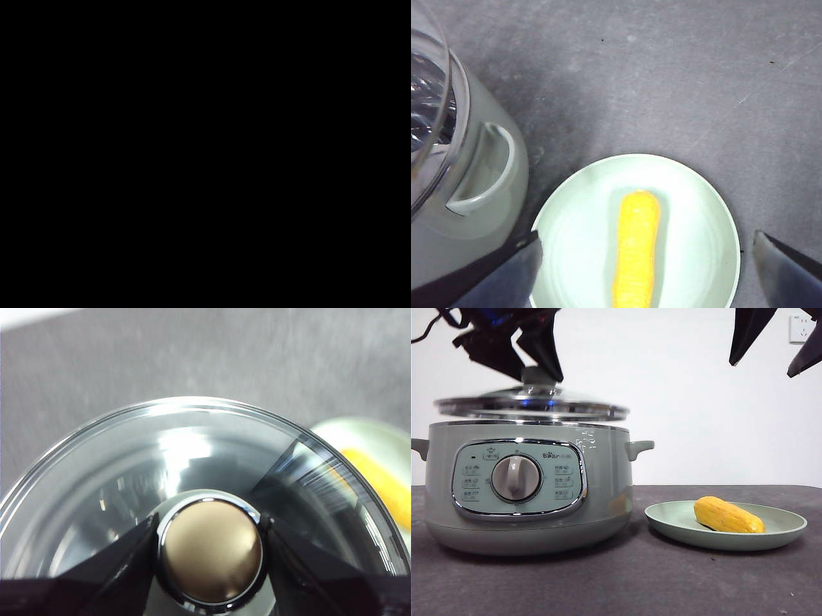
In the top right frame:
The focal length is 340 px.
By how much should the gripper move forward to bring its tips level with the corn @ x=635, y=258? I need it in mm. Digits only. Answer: 136
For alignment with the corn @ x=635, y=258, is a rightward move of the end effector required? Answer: no
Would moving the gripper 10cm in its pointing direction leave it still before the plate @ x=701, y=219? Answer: yes
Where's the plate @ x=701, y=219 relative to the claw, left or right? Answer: right
